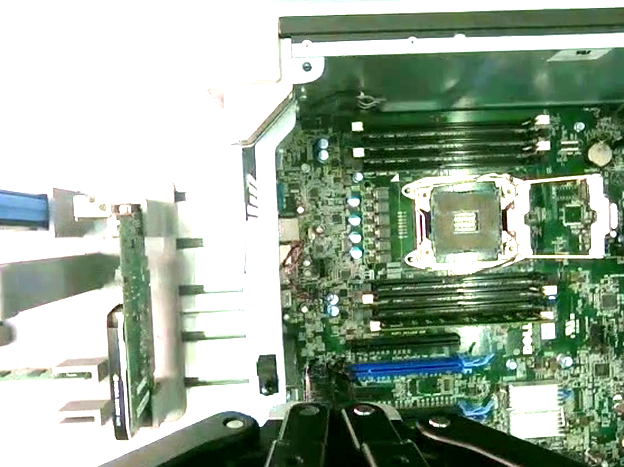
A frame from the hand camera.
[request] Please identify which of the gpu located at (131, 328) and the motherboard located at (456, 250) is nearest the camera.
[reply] gpu
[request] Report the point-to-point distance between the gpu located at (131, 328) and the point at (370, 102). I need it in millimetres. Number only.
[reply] 231
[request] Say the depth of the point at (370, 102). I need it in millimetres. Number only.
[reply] 321
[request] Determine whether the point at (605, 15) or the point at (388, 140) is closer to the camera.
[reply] point at (605, 15)
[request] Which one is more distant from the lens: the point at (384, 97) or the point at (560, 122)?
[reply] point at (560, 122)
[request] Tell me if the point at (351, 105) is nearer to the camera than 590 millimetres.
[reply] Yes
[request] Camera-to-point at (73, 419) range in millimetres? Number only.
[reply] 346
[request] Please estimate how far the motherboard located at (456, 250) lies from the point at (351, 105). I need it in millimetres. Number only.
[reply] 144
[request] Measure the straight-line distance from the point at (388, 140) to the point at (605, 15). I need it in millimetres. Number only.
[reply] 165
